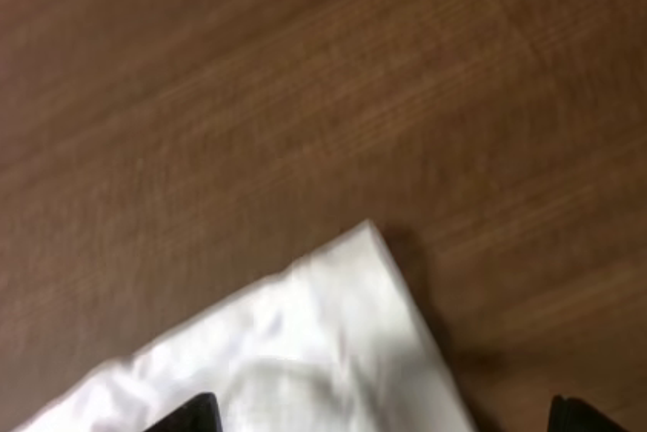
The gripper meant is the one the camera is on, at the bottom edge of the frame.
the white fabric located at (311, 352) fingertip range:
4.5 centimeters.
